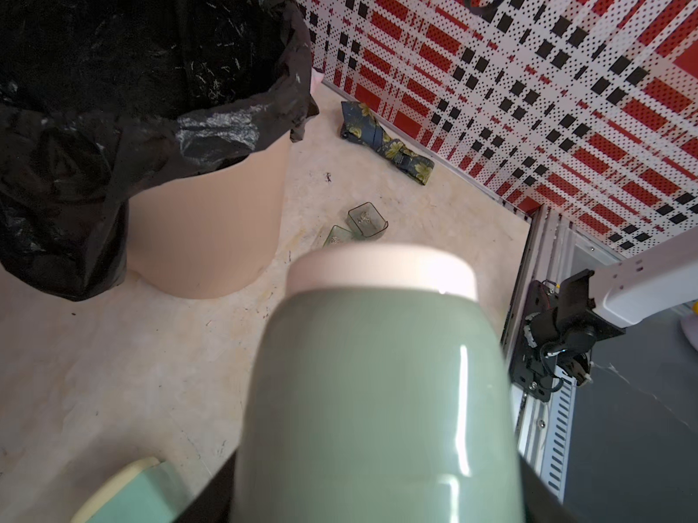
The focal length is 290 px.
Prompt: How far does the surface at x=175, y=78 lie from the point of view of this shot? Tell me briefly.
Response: 337 millimeters, roughly.

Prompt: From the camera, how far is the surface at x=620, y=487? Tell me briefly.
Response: Somewhere near 421 millimeters.

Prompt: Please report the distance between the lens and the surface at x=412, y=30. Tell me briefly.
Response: Close to 564 millimeters.

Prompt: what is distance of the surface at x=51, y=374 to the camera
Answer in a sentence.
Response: The surface at x=51, y=374 sits about 351 millimeters away.

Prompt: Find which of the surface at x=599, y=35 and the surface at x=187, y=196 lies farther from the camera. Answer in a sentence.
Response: The surface at x=599, y=35 is the more distant one.

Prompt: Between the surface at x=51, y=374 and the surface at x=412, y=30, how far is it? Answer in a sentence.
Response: I get 734 millimeters.

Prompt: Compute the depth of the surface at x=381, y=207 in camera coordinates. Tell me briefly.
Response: Maybe 550 millimeters.

